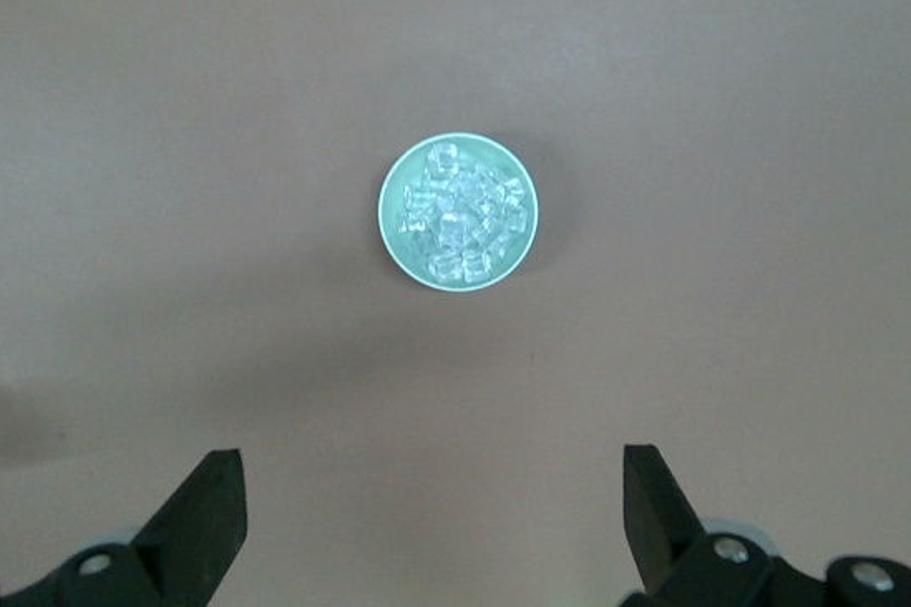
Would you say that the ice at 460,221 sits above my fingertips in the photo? yes
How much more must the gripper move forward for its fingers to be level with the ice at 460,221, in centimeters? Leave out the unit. 39.9
